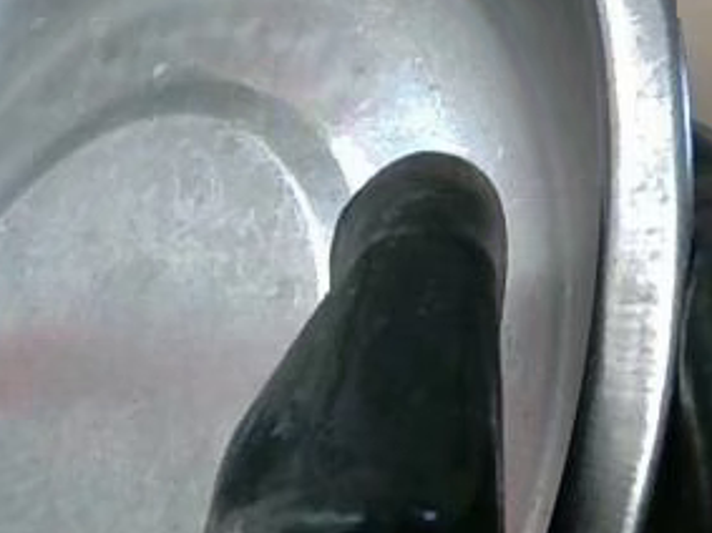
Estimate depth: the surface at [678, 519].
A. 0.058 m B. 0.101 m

A.

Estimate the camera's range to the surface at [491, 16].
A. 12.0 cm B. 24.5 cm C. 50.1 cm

A.

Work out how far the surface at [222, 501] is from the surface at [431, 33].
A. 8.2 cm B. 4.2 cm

A.

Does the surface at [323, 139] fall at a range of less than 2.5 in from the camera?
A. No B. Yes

A.

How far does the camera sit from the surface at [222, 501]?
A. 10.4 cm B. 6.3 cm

B.

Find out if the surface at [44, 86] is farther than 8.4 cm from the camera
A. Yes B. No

A.

